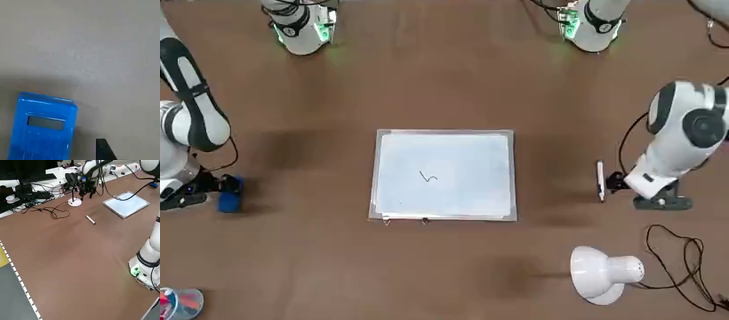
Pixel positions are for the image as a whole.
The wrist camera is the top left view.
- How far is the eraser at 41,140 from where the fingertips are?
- 0.4 cm
